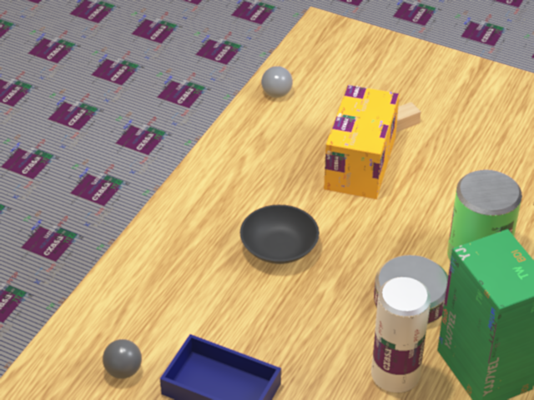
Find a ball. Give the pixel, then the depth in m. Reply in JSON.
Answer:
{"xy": [122, 358], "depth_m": 1.354}

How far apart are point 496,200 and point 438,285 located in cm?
11.6

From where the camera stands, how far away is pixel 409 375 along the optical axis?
53.01 inches

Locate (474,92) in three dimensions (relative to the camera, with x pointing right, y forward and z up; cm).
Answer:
(28.2, 173.4, 14.6)

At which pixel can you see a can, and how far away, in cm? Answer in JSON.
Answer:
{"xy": [400, 334], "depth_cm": 129.7}

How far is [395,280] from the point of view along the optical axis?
130.6 cm

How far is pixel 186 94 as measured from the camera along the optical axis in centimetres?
268.0

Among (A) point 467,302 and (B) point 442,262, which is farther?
(B) point 442,262

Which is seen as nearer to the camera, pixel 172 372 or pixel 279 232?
pixel 172 372

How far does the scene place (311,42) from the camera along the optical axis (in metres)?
1.81

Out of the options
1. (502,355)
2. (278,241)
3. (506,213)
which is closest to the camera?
(502,355)

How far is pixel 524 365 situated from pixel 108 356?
0.44 m

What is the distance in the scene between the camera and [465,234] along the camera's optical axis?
4.758 ft

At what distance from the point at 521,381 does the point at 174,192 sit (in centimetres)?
49.7

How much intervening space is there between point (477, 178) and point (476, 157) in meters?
0.19

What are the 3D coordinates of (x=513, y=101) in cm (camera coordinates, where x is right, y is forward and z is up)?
(33.3, 172.1, 13.4)

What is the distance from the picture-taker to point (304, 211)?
5.027ft

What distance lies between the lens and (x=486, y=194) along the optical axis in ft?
4.70

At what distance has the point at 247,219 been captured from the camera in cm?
152.3
